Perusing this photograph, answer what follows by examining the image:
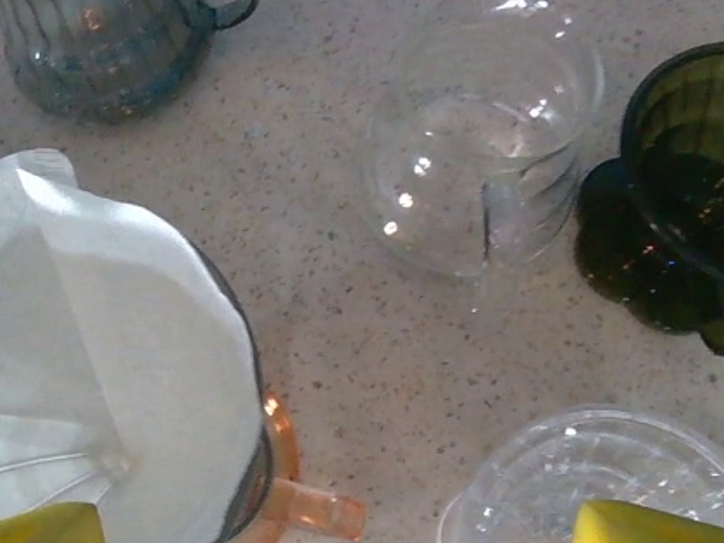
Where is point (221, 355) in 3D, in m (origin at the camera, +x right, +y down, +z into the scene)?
(-0.030, 0.018, 0.143)

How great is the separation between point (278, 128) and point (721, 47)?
204mm

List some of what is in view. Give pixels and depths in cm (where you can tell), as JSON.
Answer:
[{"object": "grey-blue pitcher", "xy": [100, 4], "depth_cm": 29.1}, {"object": "white paper coffee filter", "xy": [118, 314]}, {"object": "clear glass jug", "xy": [480, 142]}, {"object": "clear plastic lid", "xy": [524, 535]}]

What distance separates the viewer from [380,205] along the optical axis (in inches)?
12.82

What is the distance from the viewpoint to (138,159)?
34.8 cm

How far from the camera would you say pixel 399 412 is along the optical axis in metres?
0.308

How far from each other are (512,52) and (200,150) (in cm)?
16.3

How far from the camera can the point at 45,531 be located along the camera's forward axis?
78 millimetres

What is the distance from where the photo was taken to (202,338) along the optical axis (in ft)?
0.480

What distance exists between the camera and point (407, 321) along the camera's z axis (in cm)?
32.3

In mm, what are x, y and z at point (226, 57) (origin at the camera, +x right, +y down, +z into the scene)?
(-75, -118, 371)

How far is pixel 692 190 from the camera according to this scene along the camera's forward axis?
313 millimetres

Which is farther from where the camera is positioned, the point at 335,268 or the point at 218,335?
the point at 335,268

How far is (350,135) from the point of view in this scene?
1.168 ft

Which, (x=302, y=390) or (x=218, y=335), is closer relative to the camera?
(x=218, y=335)

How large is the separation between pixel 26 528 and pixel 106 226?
0.084 metres

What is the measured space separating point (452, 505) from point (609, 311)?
11.9cm

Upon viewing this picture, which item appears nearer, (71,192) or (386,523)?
(71,192)
